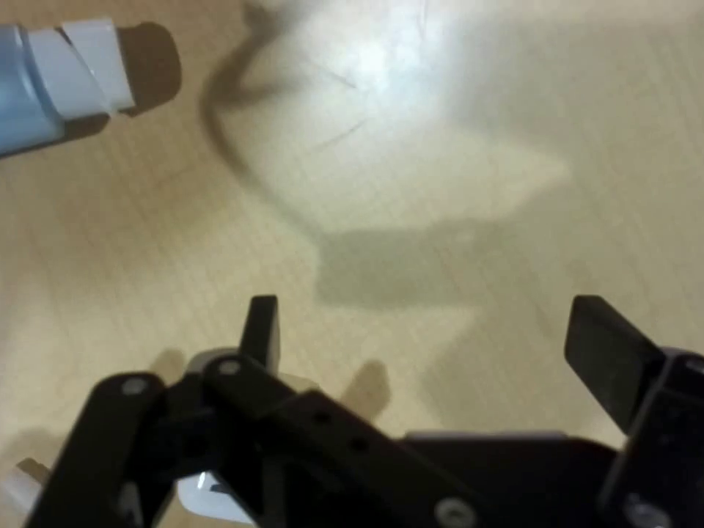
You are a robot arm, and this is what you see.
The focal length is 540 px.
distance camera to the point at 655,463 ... 8.3 centimeters
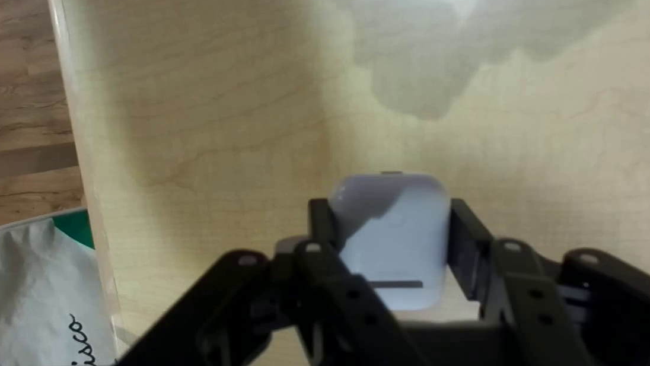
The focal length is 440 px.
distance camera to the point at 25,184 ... 150.7 centimeters
